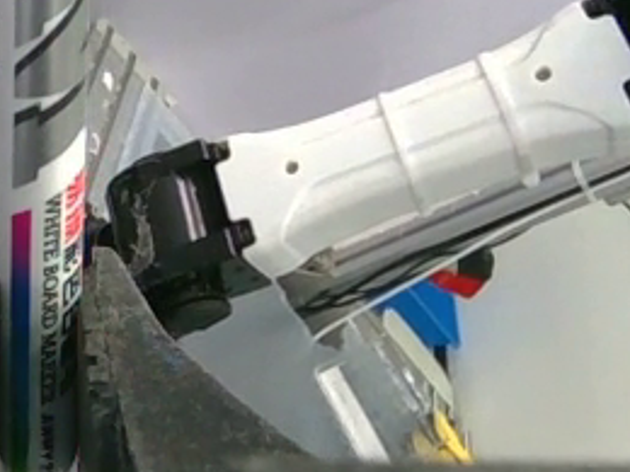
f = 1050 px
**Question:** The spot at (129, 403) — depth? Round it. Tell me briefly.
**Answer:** Approximately 9 cm.

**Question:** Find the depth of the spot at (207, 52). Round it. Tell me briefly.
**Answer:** About 82 cm from the camera.

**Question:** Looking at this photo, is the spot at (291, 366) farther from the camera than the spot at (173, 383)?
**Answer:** Yes.

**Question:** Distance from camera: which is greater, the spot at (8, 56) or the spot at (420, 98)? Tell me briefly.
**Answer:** The spot at (420, 98), it's more distant.

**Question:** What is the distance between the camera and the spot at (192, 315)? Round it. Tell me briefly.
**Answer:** 54 cm from the camera.

